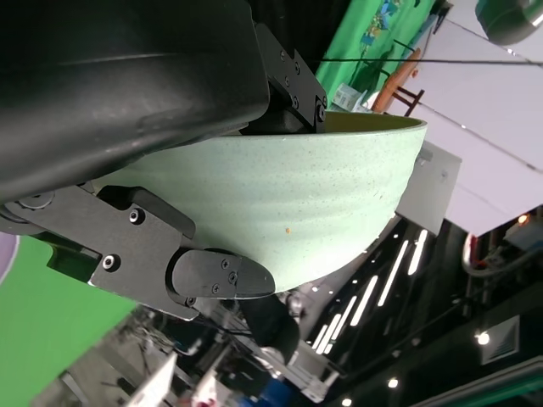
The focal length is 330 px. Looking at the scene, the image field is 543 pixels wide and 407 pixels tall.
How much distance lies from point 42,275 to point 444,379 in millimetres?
4344

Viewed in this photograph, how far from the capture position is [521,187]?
1673 mm

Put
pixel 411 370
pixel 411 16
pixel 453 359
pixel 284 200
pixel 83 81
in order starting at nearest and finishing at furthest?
pixel 83 81, pixel 284 200, pixel 411 16, pixel 453 359, pixel 411 370

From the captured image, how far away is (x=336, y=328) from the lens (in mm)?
5544

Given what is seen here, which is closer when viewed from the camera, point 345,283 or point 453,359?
point 453,359

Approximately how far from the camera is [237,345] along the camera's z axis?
2.551 metres

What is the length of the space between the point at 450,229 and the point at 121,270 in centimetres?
584.5

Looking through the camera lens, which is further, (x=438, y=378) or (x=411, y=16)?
(x=438, y=378)

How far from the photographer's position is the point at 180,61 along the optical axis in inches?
2.95

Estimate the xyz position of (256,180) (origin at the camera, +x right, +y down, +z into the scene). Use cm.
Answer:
(-0.8, -0.9, 12.5)

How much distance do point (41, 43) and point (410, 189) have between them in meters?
1.224

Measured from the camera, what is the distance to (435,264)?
17.545ft

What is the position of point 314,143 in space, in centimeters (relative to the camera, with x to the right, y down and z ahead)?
(1.3, -2.2, 12.2)

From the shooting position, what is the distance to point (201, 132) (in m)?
0.085

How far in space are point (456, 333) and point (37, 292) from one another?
447.3 centimetres

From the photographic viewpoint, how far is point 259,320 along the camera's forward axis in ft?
6.497

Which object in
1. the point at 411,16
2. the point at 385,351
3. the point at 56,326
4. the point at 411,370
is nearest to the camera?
the point at 56,326

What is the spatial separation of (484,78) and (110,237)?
1.791 meters

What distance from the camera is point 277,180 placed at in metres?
0.126

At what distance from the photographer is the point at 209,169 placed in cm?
12.1

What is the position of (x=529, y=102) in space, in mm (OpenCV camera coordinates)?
(1104, -449, 1434)

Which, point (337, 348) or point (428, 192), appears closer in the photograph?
point (428, 192)

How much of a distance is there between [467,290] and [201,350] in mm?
3453
